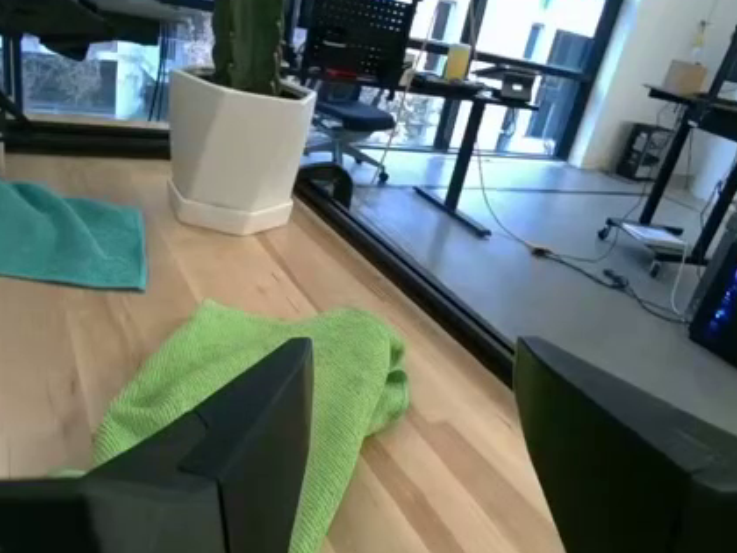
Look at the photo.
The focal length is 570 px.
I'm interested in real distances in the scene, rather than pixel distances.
The direct distance between the spot at <28, 278> and the spot at <611, 264> works out to 3.5 m.
The range from the camera to the spot at <611, 264> is 3.4 m.
The distance between the lens and the spot at <28, 278> is 0.4 m.
The distance from the camera to the spot at <339, 25> is 2.6 m.
From the camera's viewpoint, the farther of the spot at <578, 488> and the spot at <411, 201> is the spot at <411, 201>.
